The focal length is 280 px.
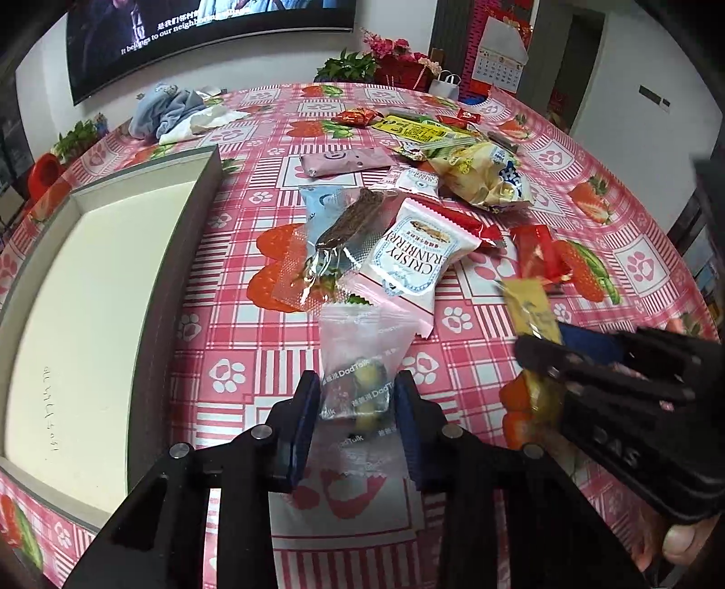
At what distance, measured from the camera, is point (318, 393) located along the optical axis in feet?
0.354

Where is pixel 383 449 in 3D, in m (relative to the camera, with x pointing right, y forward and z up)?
(0.012, 0.112, -0.062)

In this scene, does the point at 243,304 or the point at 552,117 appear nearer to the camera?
the point at 243,304

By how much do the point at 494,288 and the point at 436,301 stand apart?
4.8cm

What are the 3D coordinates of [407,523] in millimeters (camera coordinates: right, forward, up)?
(22, 93, -93)

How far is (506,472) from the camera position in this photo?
6.0cm

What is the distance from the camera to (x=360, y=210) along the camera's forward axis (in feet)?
0.534

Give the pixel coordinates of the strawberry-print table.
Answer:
(635,267)

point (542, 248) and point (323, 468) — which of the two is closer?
point (323, 468)

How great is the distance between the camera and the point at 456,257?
15.8 cm

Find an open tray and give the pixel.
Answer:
(91, 290)

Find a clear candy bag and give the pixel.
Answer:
[363, 358]

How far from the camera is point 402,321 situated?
137 mm

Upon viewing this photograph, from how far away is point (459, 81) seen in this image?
1.063 metres

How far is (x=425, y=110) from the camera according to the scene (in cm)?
41.4

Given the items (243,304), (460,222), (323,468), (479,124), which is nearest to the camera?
(323,468)

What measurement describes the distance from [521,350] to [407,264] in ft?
0.269

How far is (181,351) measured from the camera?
0.424 feet

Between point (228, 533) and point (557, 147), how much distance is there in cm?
57.4

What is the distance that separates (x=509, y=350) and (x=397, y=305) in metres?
0.074
